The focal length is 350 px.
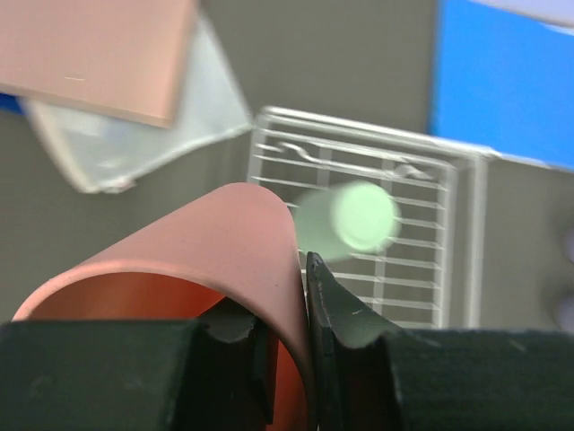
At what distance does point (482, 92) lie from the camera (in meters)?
0.525

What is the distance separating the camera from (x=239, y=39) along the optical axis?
0.477 m

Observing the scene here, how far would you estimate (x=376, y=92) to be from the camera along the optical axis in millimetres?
505

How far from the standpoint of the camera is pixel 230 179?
46.0 centimetres

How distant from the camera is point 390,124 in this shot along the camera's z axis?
50.5 cm

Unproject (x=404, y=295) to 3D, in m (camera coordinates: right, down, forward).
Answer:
(0.158, 0.111, 0.488)

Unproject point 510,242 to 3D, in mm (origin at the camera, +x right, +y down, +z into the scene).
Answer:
(331, 40, 524)

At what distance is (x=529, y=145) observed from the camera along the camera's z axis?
527mm

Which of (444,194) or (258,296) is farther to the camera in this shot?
(444,194)

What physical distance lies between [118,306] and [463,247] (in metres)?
0.493

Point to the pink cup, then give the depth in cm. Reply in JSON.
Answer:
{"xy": [215, 251], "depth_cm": 10.5}

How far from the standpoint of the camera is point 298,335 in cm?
9.3

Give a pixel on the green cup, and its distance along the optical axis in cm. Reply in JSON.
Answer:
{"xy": [354, 220], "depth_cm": 30.2}

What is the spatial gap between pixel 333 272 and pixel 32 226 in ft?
1.236

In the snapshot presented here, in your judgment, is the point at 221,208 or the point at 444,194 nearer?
the point at 221,208

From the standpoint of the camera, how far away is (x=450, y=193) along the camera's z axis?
1.684 feet

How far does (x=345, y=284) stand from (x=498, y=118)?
34.1cm

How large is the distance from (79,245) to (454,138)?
523 mm

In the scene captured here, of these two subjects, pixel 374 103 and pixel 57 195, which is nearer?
pixel 57 195
